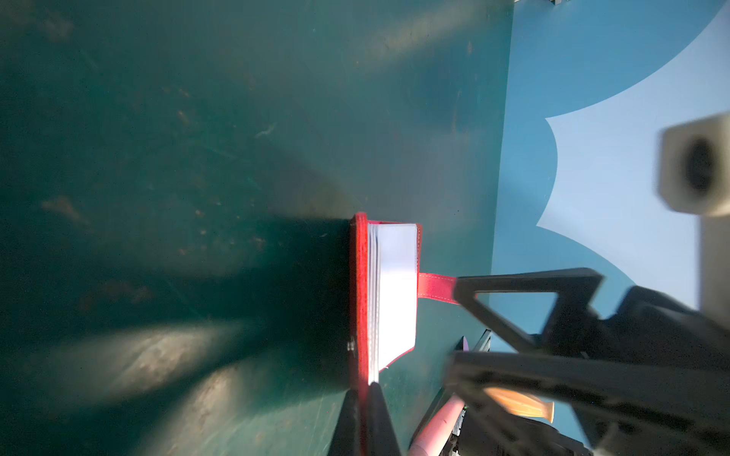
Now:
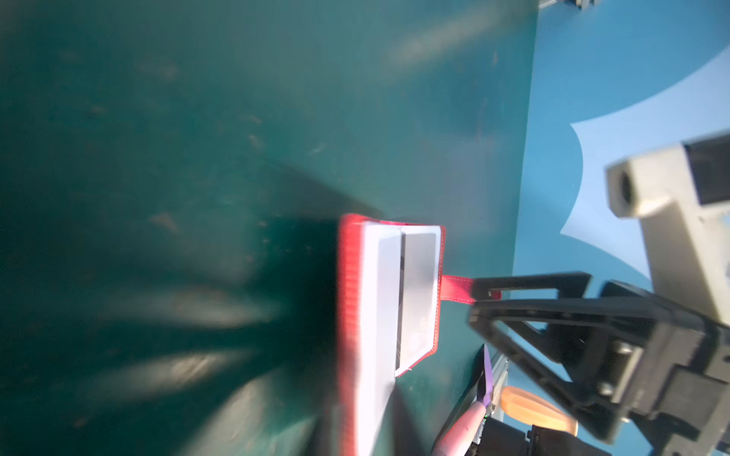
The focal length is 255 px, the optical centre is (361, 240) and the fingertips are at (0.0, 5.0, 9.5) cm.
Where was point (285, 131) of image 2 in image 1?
[225, 109]
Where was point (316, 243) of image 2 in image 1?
[268, 236]
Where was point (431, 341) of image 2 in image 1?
[411, 341]
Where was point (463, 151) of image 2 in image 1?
[437, 143]
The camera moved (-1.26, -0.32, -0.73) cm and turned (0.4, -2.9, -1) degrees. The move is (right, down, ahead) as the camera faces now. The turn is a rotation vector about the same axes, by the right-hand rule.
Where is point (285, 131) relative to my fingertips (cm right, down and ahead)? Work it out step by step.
Match in image 1: (225, 109)
Lens distortion: small
Corrected for the turn = (225, 109) rotated by (-0.4, 2.9, 1) degrees = (244, 112)
Disparity in x = 244 − 285 = -41 px
Pixels from centre = 244 − 361 = -117 px
Depth = (focal length × move right − pixels from centre × move ahead) ÷ disparity = (255 × (-1.26) − (-117) × (-0.73)) ÷ (-41) = (-321.3 − 85.41) ÷ (-41) = -406.71 ÷ (-41) = 9.9 cm
Right of the camera ≈ -2.9 cm
Down from the camera ≈ -4.0 cm
Offset = (right, down, depth) − fingertips = (-2.9, -4.0, 9.9) − (0.0, 5.0, 9.5) = (-2.9, -9.0, 0.4) cm
Between the fingers? no
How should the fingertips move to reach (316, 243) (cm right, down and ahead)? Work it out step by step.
Match in image 1: (268, 236)
Lens distortion: small
Corrected for the turn = (268, 236) rotated by (-0.4, 2.9, 1) degrees = (282, 236)
Disparity in x = 282 − 316 = -34 px
Pixels from centre = 282 − 361 = -79 px
Depth = (focal length × move right − pixels from centre × move ahead) ÷ disparity = (255 × (-1.26) − (-79) × (-0.73)) ÷ (-34) = (-321.3 − 57.67) ÷ (-34) = -378.97 ÷ (-34) = 11.1 cm
Right of the camera = (x − centre x) × depth ÷ focal length = (316 − 361) × 11.1 ÷ 255 = -2.0 cm
Down from the camera = (y − centre y) × depth ÷ focal length = (243 − 240) × 11.1 ÷ 255 = 0.1 cm
Offset = (right, down, depth) − fingertips = (-2.0, 0.1, 11.1) − (0.0, 5.0, 9.5) = (-2.0, -4.9, 1.6) cm
Between the fingers? no
